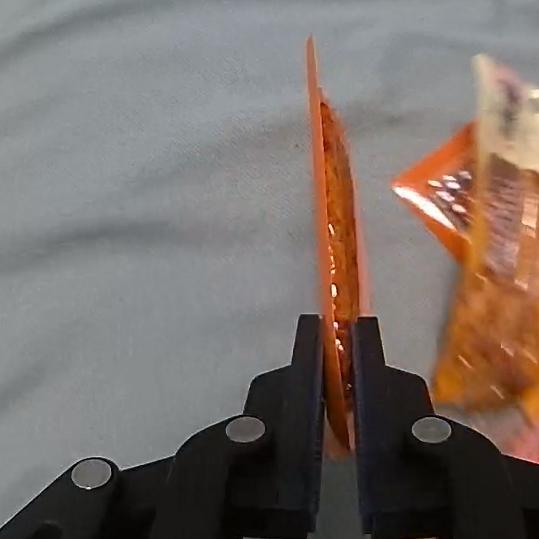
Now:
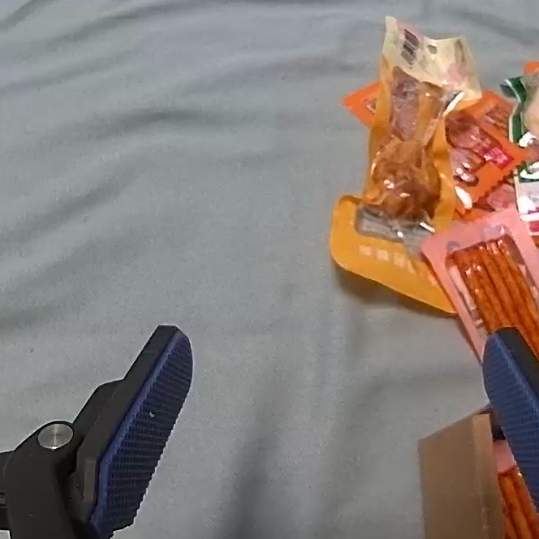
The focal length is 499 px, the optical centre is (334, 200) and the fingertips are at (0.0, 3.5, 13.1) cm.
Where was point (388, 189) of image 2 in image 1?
[474, 379]
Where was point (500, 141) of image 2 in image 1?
out of view
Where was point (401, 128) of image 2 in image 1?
[497, 264]
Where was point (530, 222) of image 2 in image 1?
out of view
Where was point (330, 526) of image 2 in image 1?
out of view
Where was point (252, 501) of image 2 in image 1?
out of view
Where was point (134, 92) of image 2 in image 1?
[57, 183]
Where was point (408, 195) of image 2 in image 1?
[503, 386]
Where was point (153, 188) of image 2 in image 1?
[99, 381]
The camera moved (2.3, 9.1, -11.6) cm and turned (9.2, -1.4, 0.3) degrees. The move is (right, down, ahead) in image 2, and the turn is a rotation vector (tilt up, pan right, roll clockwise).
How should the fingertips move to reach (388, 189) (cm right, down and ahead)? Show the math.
Match in image 1: (474, 379)
Lens distortion: large, but it mostly cancels out here
Corrected for the turn = (474, 379) rotated by (-9.2, 1.4, -0.3) degrees = (500, 477)
Shift in y = 477 − 189 = 288 px
Pixels from centre = 477 − 200 = 277 px
Depth = (focal length × move down − pixels from centre × move ahead) / shift = (499 × 9.1 − 277 × (-11.6)) / 288 = (4540.9 − (-3213.2)) / 288 = 7754.1 / 288 = 26.9 cm
Right of the camera = (x − centre x) × depth / focal length = (388 − 334) × 26.9 / 499 = 2.9 cm
Down from the camera = (y − centre y) × depth / focal length = (189 − 200) × 26.9 / 499 = -0.6 cm
From the fingertips = (right, down, depth) − fingertips = (2.9, -0.6, 26.9) − (0.0, 3.5, 13.1) = (2.9, -4.1, 13.8) cm
Between the fingers? no
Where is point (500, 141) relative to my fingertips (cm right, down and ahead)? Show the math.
Match in image 1: out of view, so can't triangulate
Estimated depth ≈ 29.9 cm
Right of the camera ≈ 10.4 cm
Down from the camera ≈ -3.7 cm
From the fingertips = (right, down, depth) − fingertips = (10.4, -3.7, 29.9) − (0.0, 3.5, 13.1) = (10.4, -7.2, 16.8) cm
Between the fingers? no
